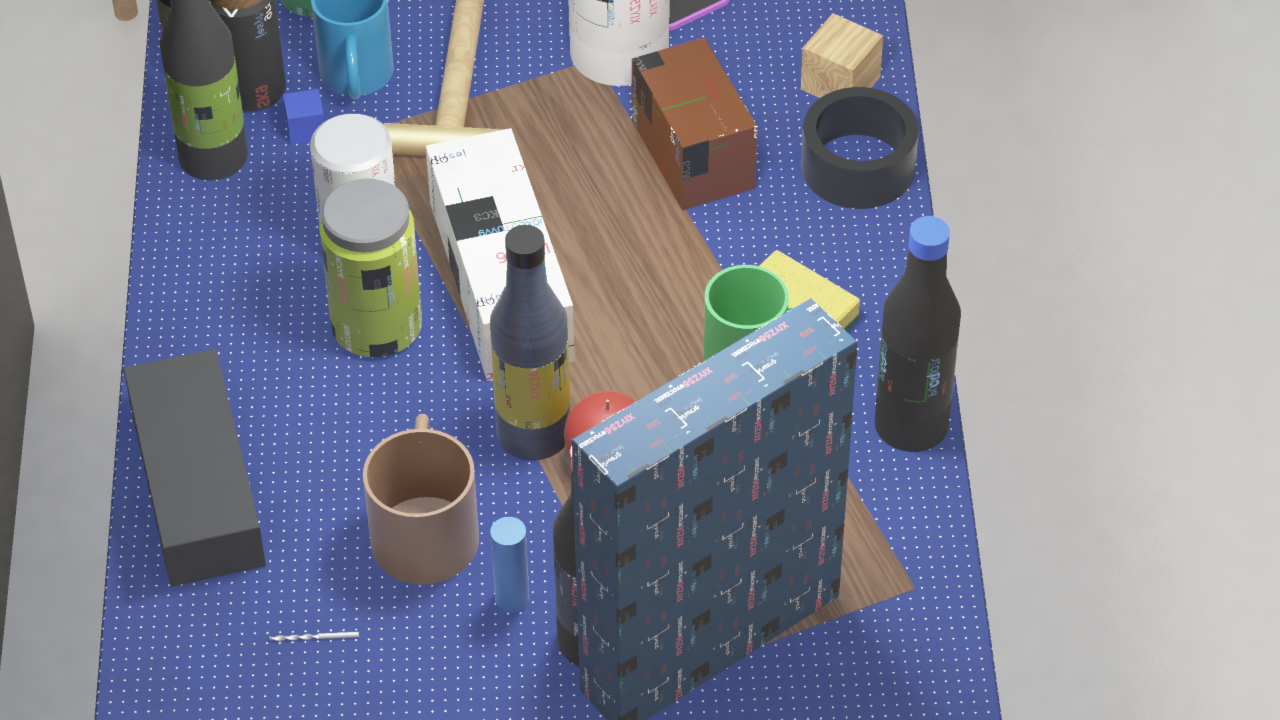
[request] So how far is the bottle at x=529, y=352 from pixel x=631, y=394?
[reply] about 0.17 meters
[request] Does the mug at x=353, y=45 or the box at x=712, y=513 sit farther from the camera?
[reply] the mug
[request] Which is the more faraway one, the bottle at x=529, y=352 or pixel x=958, y=381?
[reply] pixel x=958, y=381
[request] how far is it the mug at x=353, y=45 to the box at x=712, y=513
[reply] about 0.69 meters
[request] Checking: how far is pixel x=804, y=587 from my camera right now?
[reply] about 2.47 meters
[request] For this image, determine the depth of pixel x=728, y=191.
[reply] about 2.77 meters
[request] please estimate depth for pixel x=679, y=701
[reply] about 2.45 meters
